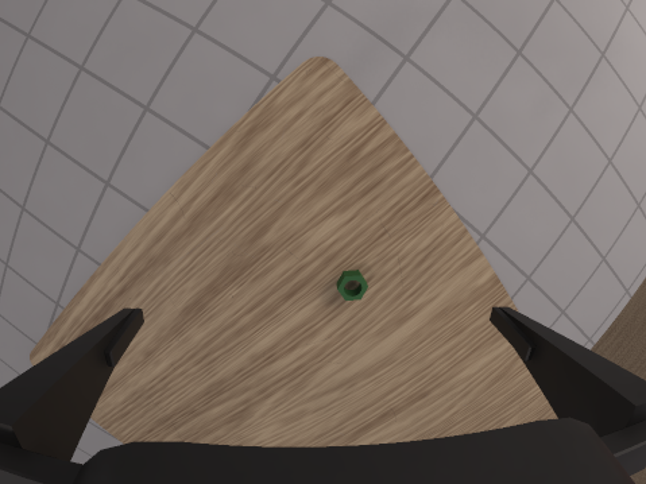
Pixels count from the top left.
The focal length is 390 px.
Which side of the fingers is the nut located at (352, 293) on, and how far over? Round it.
Right by 3cm

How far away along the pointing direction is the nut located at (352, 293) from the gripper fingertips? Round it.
11cm

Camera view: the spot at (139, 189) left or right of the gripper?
Left

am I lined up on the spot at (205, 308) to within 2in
Nope

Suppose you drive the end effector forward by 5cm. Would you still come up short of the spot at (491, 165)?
Yep

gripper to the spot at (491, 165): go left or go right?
Right

